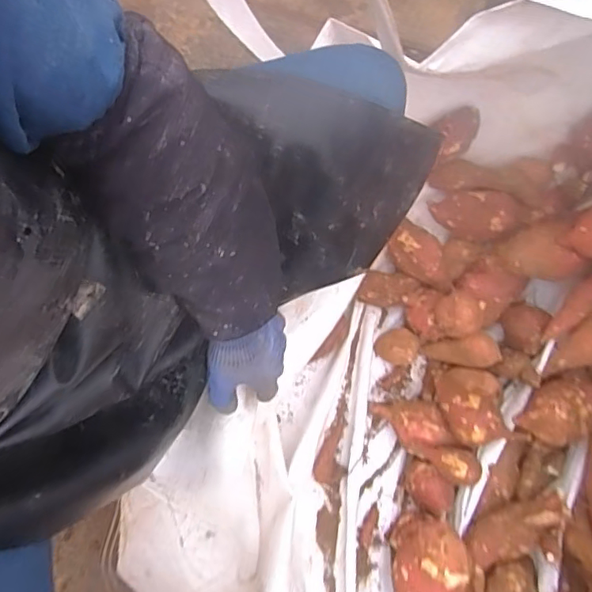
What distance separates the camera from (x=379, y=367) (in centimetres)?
88.7

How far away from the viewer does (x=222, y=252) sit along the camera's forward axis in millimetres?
434

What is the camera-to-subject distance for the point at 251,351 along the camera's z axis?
53.3cm

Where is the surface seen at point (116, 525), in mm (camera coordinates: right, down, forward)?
(-214, 267, 655)

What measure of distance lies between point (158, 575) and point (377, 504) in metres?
0.32

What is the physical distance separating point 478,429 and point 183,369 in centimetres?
41.4

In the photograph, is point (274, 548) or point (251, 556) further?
point (251, 556)

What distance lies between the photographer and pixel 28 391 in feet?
1.30

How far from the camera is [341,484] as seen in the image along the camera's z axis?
0.82 m

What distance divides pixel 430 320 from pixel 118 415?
499 mm

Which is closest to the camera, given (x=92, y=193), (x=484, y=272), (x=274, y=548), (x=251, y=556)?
(x=92, y=193)

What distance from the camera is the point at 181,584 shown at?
70.0 centimetres

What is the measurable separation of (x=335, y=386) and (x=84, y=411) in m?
0.47

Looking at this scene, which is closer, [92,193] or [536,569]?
[92,193]

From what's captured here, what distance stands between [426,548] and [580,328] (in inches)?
14.11

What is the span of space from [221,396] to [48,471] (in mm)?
178

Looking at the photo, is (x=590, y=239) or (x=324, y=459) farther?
(x=324, y=459)

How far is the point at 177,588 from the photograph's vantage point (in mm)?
689

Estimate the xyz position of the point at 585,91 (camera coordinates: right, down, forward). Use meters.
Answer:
(0.411, -0.294, 0.740)

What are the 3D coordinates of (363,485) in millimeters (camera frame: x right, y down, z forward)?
(98, 276, 831)

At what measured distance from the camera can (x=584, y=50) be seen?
2.166 ft

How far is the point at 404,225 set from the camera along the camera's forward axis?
0.86 meters

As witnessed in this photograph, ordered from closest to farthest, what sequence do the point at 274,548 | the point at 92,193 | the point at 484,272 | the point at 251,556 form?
the point at 92,193, the point at 274,548, the point at 251,556, the point at 484,272
